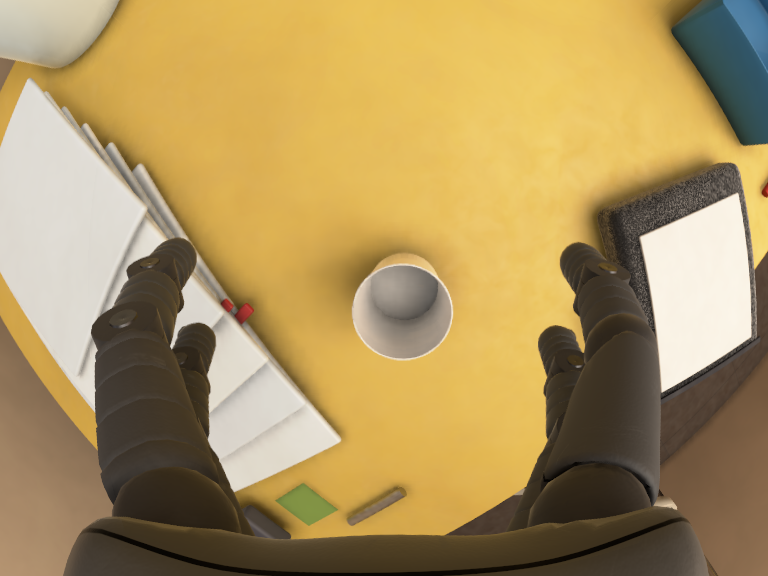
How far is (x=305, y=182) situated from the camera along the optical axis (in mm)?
446

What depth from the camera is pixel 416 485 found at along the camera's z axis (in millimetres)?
540

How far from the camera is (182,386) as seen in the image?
0.063m

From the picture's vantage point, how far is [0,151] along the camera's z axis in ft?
1.254

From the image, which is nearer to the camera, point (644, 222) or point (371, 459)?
point (644, 222)

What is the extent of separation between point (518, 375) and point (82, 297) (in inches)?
24.56

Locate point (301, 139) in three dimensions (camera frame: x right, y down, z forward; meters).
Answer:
(-0.102, -0.183, 0.434)

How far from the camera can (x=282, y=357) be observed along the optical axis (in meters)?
0.502

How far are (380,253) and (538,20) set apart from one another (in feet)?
1.237

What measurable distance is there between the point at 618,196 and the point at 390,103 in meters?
0.318

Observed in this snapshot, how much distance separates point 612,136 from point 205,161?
0.540 metres

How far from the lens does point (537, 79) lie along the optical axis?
0.396 meters

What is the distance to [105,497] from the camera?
90.2 cm

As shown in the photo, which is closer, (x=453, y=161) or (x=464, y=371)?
(x=453, y=161)

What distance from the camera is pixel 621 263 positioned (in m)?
0.395

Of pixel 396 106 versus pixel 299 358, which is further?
pixel 299 358

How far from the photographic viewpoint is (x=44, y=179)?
1.261 feet

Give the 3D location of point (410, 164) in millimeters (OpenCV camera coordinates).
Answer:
(32, -147, 434)

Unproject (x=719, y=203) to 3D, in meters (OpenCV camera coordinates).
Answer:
(0.445, -0.112, 0.351)

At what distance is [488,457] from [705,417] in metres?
1.582

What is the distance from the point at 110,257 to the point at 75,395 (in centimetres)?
41.2
